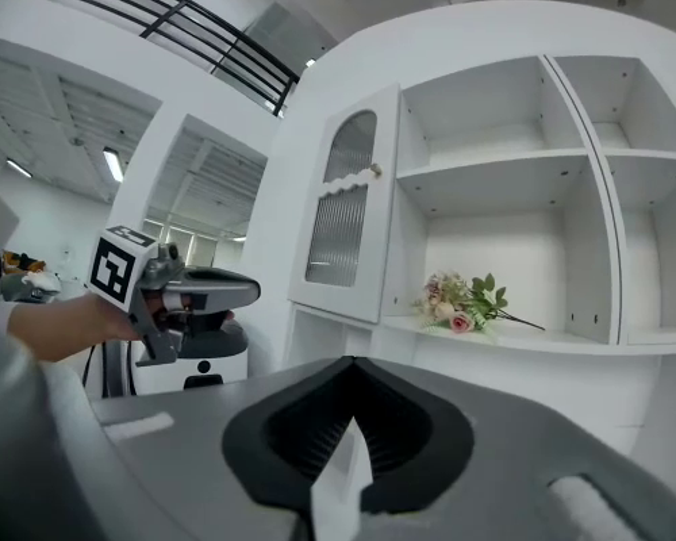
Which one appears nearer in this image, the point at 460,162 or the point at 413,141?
the point at 460,162

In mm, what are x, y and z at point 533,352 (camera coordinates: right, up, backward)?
(458, -202, -347)

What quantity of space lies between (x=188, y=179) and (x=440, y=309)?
3.210 metres

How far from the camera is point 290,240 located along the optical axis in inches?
42.80

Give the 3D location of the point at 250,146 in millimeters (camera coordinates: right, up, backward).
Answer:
(-740, 1015, -1480)

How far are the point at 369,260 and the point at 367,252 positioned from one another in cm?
1.9

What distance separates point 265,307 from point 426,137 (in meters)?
1.133

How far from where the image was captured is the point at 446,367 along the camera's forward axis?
0.481m

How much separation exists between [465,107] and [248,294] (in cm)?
71.9

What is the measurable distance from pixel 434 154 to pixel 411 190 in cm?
29.5

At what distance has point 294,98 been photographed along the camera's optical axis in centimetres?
162.5

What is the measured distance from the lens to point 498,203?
400 millimetres

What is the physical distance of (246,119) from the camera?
1.403 meters

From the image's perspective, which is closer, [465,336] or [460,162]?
[465,336]

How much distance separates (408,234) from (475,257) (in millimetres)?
201

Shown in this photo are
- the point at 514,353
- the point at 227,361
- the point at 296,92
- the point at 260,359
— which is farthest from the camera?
the point at 296,92

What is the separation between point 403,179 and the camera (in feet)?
1.348

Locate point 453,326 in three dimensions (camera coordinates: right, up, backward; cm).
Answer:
(18.1, -9.0, -28.8)

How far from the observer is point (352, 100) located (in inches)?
37.60

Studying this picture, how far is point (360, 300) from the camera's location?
0.408 m

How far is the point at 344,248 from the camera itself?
47.4 cm

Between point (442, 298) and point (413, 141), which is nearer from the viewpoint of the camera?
point (442, 298)

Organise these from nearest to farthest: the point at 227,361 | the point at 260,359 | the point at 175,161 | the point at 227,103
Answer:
the point at 227,361
the point at 260,359
the point at 227,103
the point at 175,161
